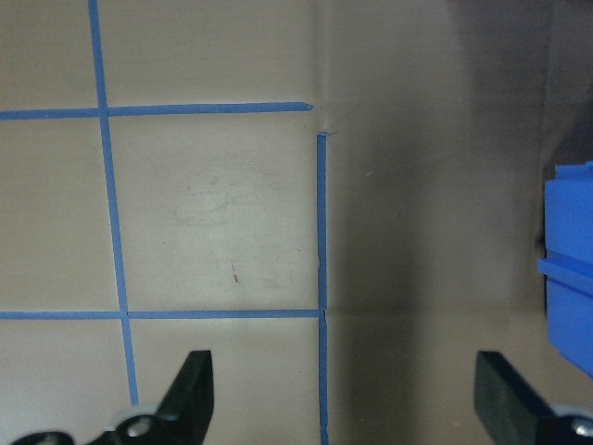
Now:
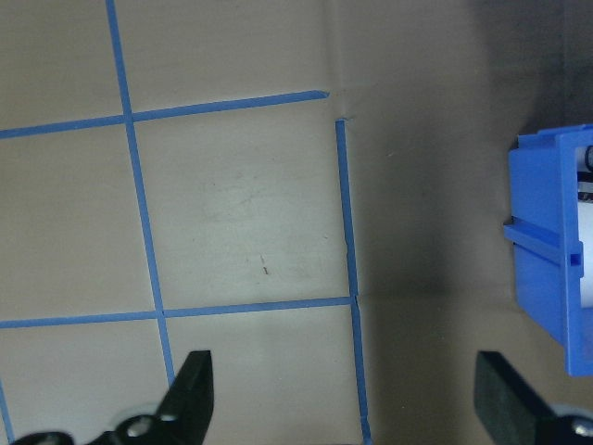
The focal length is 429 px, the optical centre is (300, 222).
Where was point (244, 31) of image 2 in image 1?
[230, 35]
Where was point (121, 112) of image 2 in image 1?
[96, 105]
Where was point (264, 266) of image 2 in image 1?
[234, 274]
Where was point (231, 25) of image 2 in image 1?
[217, 26]
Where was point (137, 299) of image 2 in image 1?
[101, 299]
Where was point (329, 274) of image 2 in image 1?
[299, 287]
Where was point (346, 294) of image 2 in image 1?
[315, 307]
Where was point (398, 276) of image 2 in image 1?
[368, 293]
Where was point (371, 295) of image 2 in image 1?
[339, 309]
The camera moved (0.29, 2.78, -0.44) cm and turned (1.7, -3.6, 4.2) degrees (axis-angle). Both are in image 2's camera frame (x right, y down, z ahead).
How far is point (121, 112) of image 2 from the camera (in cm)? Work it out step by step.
In image 1: (96, 105)
Lens distortion: small
Without the rotation = (96, 105) rotated by (-1.7, 3.6, -4.2) degrees = (122, 135)
Parallax in y = 135 − 112 = 23 px
Pixels from centre = 135 − 222 = -87 px
Depth = (focal length × move down − pixels from centre × move ahead) ÷ parallax = (429 × 2.78 − (-87) × (-0.44)) ÷ 23 = (1192.62 − 38.28) ÷ 23 = 1154.34 ÷ 23 = 50.2 cm
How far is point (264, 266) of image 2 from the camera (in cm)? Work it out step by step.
In image 1: (234, 274)
Lens distortion: small
Without the rotation = (234, 274) rotated by (-1.7, 3.6, -4.2) degrees = (266, 290)
Parallax in y = 290 − 266 = 24 px
Pixels from centre = 290 − 222 = 68 px
Depth = (focal length × move down − pixels from centre × move ahead) ÷ parallax = (429 × 2.78 − 68 × (-0.44)) ÷ 24 = (1192.62 − (-29.92)) ÷ 24 = 1222.54 ÷ 24 = 50.9 cm
